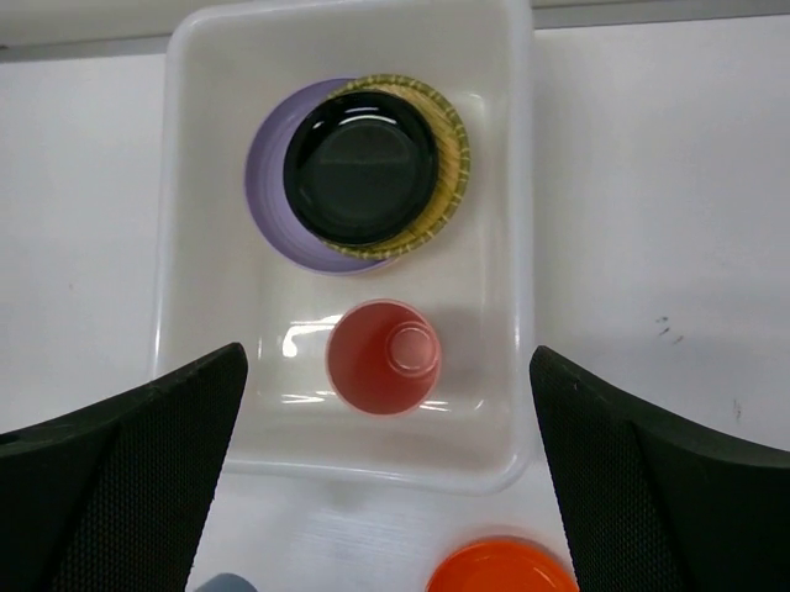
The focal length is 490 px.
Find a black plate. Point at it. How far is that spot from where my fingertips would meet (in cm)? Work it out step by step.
Where the fingertips would meet: pixel (386, 354), depth ≈ 14.9 cm
Black plate: pixel (361, 169), depth ≈ 45.1 cm
Ahead = object depth − fingertip depth = 45.1 − 14.9 = 30.2 cm
Right of the fingertips ≈ -3.6 cm
Down from the fingertips ≈ -13.3 cm
Total distance = √(ahead² + right² + down²) = √(30.2² + (-3.6)² + (-13.3)²) = 33.2 cm
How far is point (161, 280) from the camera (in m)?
0.401
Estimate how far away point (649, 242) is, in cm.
44.9
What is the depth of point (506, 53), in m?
0.368
